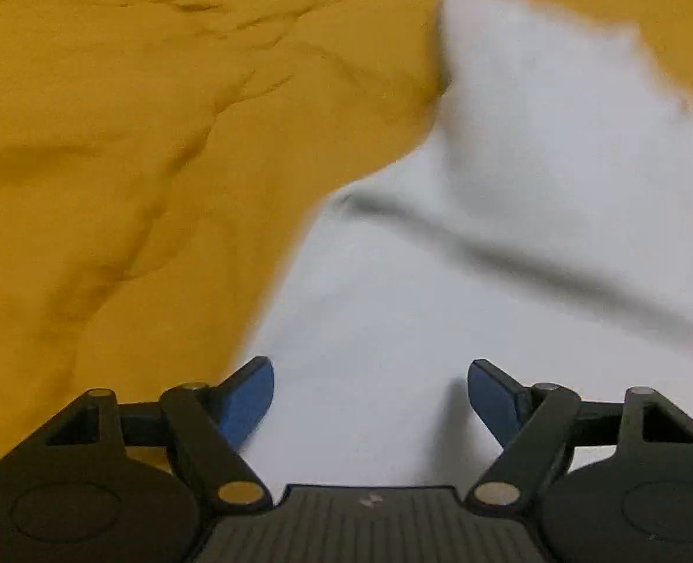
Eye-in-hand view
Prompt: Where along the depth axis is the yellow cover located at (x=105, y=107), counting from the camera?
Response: 19.0 centimeters

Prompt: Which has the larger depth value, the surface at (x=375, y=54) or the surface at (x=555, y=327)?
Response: the surface at (x=375, y=54)

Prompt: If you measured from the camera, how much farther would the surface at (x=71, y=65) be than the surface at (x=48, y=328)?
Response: 5.1 centimeters

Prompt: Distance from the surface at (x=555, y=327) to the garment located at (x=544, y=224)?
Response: 6.2 centimeters

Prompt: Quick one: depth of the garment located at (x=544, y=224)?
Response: 23.3 centimeters

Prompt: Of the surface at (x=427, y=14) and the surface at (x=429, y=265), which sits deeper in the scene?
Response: the surface at (x=427, y=14)

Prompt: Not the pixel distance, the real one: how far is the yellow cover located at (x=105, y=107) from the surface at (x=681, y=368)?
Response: 36.9 centimeters

